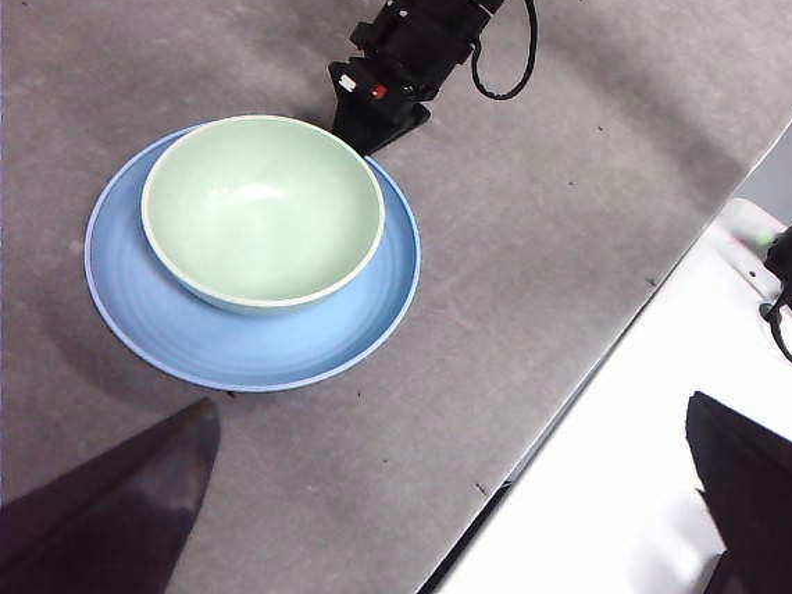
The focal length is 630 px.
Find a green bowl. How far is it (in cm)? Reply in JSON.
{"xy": [264, 212], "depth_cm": 42.7}
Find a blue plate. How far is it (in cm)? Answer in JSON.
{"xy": [211, 347], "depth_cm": 37.3}
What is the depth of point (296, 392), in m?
0.382
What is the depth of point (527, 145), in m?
0.541
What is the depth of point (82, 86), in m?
0.454
